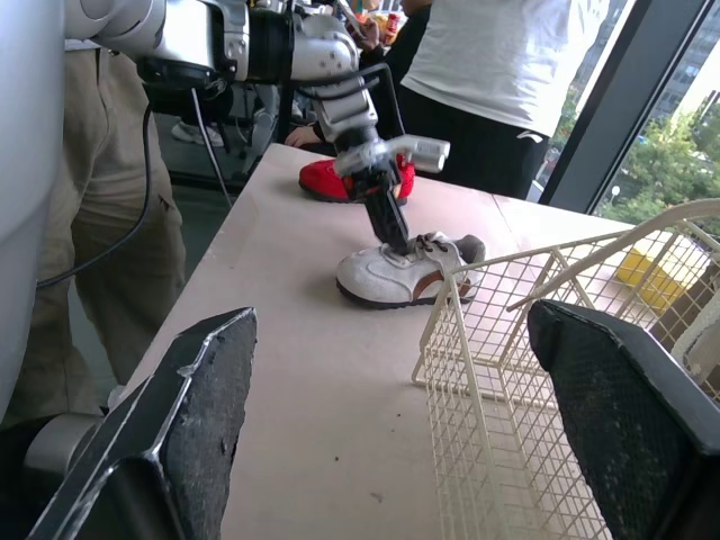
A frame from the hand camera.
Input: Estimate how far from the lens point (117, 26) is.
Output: Maybe 29.2 cm.
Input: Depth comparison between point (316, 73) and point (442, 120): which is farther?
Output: Point (442, 120) is further away.
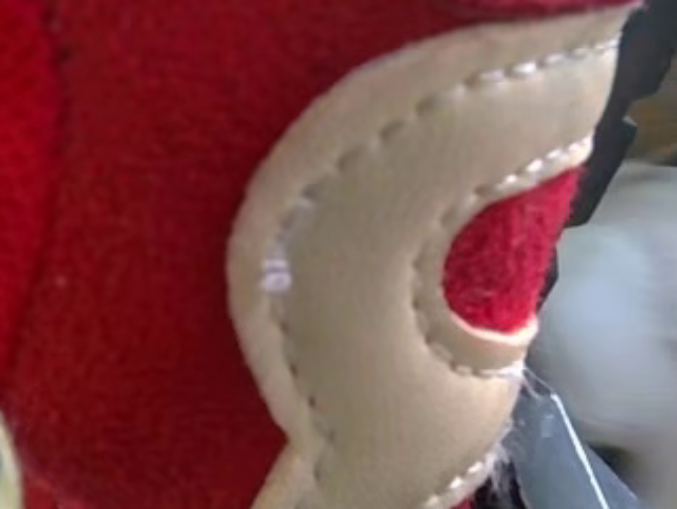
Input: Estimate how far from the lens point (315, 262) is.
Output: Maybe 5.1 cm.
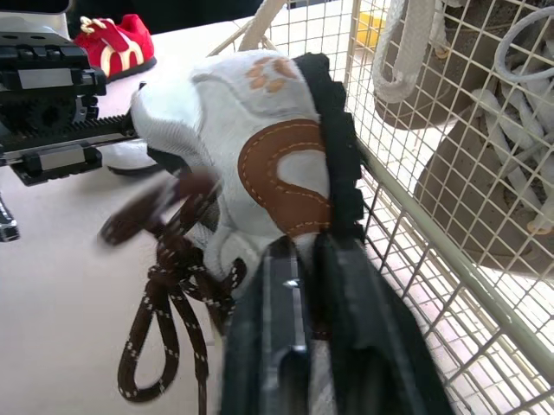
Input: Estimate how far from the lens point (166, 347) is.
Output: Maybe 10.2 cm.
